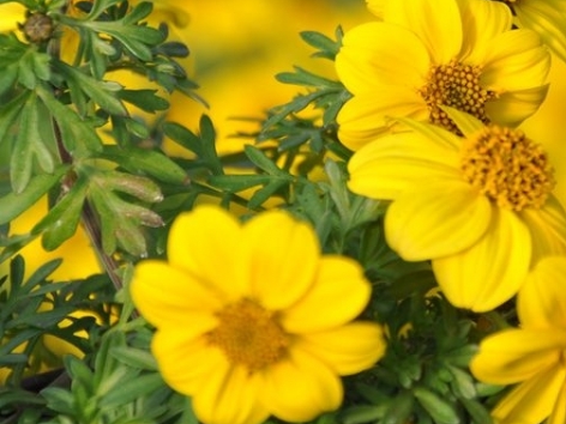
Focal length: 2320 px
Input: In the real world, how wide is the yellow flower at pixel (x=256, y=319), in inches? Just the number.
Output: 1.2
